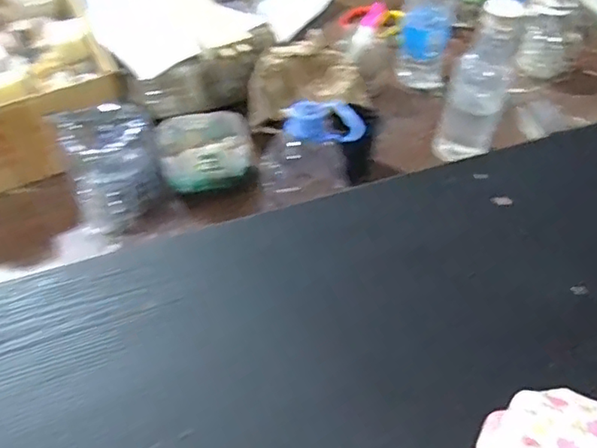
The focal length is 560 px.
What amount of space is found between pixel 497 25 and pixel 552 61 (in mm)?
271

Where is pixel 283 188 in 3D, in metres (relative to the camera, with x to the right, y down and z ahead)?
(-0.017, -0.041, 0.633)

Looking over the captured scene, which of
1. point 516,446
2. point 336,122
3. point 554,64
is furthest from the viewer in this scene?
point 554,64

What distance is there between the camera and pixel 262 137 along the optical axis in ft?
2.450

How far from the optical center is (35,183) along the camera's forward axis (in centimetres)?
64.6

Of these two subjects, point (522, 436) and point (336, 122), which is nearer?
point (522, 436)

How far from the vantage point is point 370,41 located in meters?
0.753

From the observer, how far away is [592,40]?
910 mm

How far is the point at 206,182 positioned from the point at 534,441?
472 mm

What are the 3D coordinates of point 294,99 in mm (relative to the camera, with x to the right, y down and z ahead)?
(-5, -161, 721)

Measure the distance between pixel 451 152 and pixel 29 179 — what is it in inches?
20.23

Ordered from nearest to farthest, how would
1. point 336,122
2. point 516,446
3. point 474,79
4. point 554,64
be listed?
point 516,446, point 336,122, point 474,79, point 554,64

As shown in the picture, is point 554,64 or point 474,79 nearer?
point 474,79

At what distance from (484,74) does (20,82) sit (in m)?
0.523

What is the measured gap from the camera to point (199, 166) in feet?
2.070

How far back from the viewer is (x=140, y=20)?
2.388 ft

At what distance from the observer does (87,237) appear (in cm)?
61.6

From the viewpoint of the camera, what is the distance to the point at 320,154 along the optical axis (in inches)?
25.38

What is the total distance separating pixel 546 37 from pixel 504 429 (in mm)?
693

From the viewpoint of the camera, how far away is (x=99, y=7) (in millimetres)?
732

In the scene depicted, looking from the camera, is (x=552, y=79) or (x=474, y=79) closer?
(x=474, y=79)

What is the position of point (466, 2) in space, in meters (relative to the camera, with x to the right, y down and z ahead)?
(0.262, -0.346, 0.868)

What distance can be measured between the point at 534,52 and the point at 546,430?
2.285 feet
